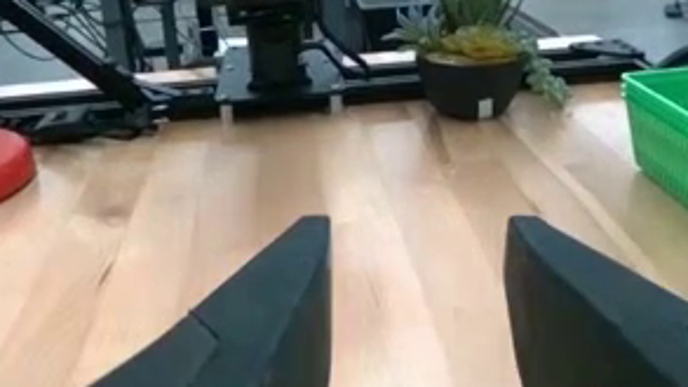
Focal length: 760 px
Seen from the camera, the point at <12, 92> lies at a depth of 79 cm.
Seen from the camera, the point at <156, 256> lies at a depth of 50 cm.
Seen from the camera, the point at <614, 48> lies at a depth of 83 cm.
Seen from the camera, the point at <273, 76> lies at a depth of 74 cm.
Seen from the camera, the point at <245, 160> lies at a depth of 64 cm.
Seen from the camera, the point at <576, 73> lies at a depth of 78 cm.
